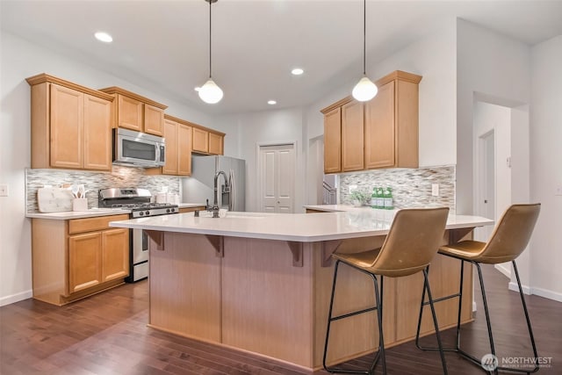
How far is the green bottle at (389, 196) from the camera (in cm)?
355.9
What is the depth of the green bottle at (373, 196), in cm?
373.6
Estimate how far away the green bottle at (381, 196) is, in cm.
363.9
